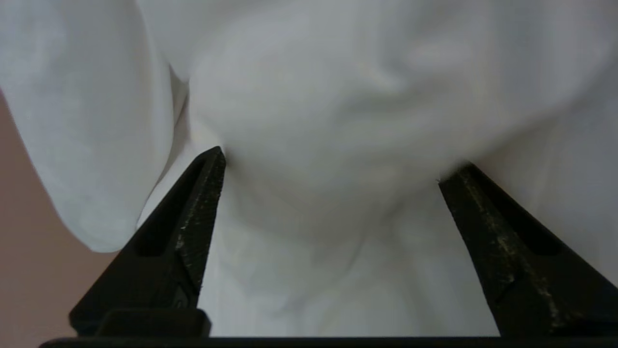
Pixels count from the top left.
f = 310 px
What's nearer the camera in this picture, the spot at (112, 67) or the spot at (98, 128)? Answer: spot at (112, 67)
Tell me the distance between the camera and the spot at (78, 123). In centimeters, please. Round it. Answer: 27
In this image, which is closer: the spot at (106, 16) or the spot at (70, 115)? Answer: spot at (106, 16)
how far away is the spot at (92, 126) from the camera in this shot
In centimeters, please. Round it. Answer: 27
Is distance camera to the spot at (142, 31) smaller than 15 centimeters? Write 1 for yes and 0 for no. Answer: 0
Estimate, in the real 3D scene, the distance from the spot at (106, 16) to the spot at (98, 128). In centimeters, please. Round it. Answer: 12
